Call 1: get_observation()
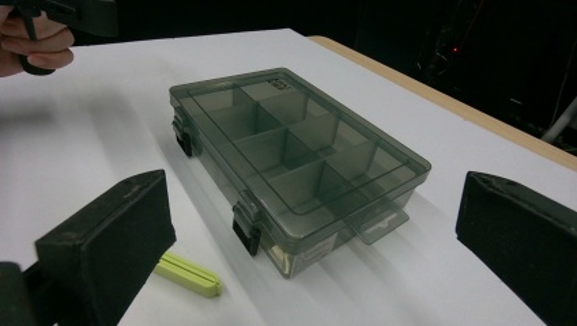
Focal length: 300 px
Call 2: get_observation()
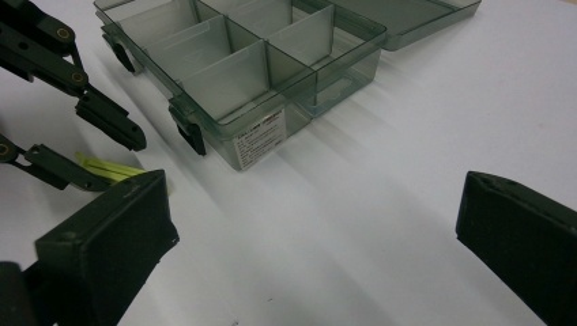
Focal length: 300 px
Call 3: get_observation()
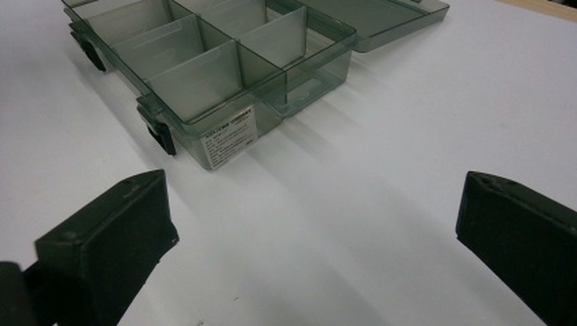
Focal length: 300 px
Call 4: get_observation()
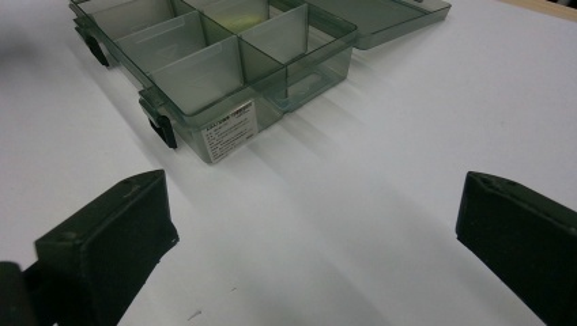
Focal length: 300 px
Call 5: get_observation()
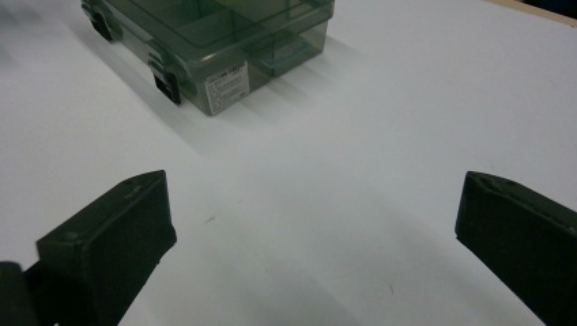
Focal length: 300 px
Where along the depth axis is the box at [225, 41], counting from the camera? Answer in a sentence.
Measured from the camera, the box at [225, 41] is 0.192 m away.
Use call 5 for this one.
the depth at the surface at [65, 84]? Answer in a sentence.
The distance between the lens and the surface at [65, 84] is 0.231 m.
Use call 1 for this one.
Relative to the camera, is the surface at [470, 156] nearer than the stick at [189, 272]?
no
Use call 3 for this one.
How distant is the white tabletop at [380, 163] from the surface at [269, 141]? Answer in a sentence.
The real-world distance between the surface at [269, 141] and the white tabletop at [380, 163] is approximately 0.070 m.
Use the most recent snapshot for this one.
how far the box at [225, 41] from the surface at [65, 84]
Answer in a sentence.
Measured point to point, the box at [225, 41] and the surface at [65, 84] are 0.141 m apart.
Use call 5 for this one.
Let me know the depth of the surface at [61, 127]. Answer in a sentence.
Relative to the camera, the surface at [61, 127] sits at a depth of 0.204 m.
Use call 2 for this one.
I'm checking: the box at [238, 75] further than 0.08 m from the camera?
yes
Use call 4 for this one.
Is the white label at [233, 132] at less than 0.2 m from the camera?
yes
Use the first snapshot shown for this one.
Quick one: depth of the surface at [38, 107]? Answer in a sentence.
The surface at [38, 107] appears at a camera distance of 0.305 m.
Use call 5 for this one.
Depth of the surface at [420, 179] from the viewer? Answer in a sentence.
Along the camera's viewing axis, the surface at [420, 179] is 0.185 m out.
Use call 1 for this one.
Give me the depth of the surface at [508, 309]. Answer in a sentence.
From the lens, the surface at [508, 309] is about 0.188 m away.
